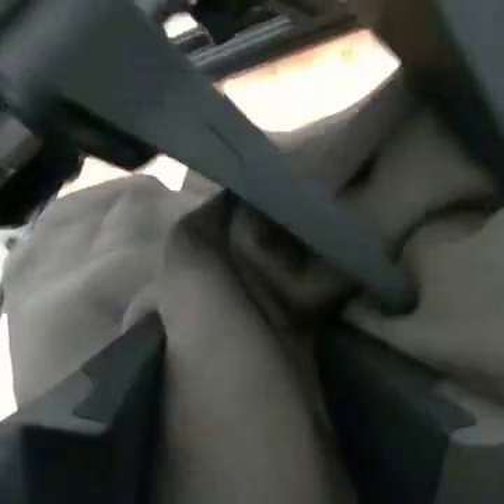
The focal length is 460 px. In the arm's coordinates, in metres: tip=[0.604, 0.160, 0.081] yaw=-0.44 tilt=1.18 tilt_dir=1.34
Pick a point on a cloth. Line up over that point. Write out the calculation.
Cloth: at (230, 336)
Where the gripper would land: (247, 332)
Gap right in the image ≈ 0.003 m
Gap up in the image ≈ -0.012 m
Image right, in the arm's axes = (cos(yaw), sin(yaw)) = (cos(-0.44), sin(-0.44)) = (0.905, -0.426)
Image up, in the arm's axes = (-sin(yaw), cos(yaw)) = (0.426, 0.905)
Move = gap right × image right + gap up × image up = 0.003 × (0.905, -0.426) + (-0.012) × (0.426, 0.905) = (-0.002, -0.012) m
Goal = tip + move = (0.604, 0.160) + (-0.002, -0.012) = (0.602, 0.148) m
Distance to move = √((-0.002)² + (-0.012)²) = 0.012 m
Lined up before the move (within 0.02 m)? 0.012 < 0.02, so yes
